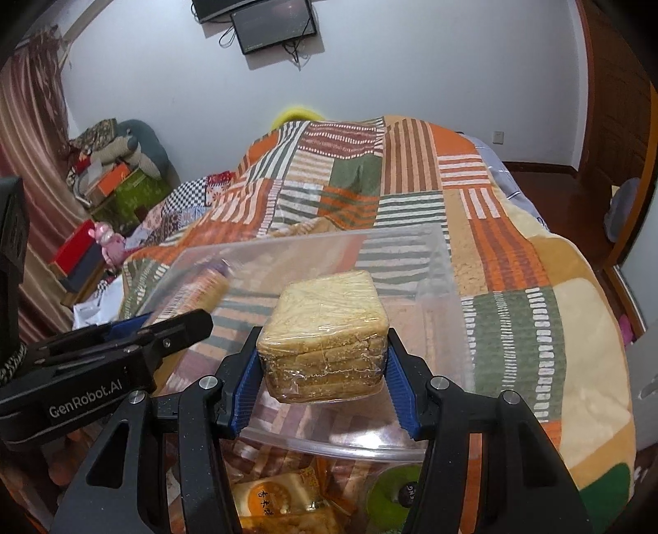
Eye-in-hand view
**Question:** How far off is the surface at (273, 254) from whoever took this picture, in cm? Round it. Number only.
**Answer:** 22

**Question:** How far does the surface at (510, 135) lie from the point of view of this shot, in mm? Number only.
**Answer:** 1142

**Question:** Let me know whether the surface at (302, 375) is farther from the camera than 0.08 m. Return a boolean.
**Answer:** True

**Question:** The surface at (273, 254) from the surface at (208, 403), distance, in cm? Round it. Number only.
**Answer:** 17

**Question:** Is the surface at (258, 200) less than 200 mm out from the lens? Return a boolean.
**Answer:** False

